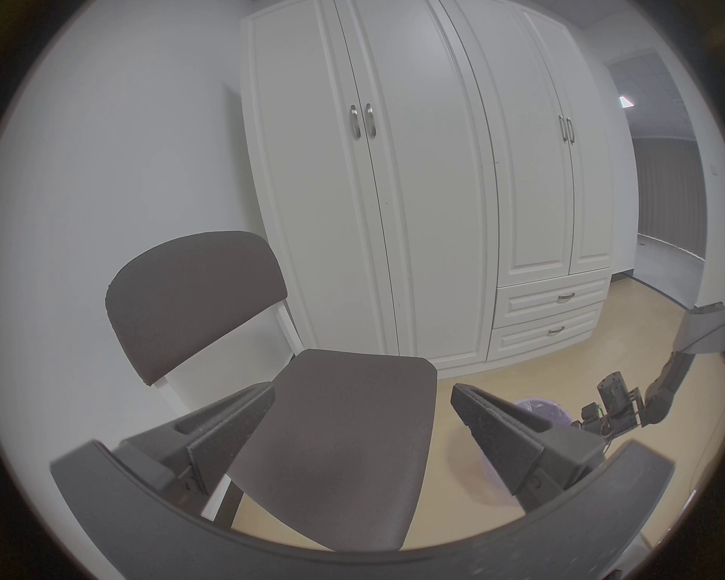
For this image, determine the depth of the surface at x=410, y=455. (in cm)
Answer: 23.1
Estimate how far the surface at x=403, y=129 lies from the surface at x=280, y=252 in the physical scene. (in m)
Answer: 0.563
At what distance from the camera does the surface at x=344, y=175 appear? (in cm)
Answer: 54.6
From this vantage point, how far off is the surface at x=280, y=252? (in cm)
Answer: 64.8
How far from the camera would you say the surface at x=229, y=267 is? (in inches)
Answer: 14.2
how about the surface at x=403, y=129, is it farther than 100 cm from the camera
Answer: Nope.
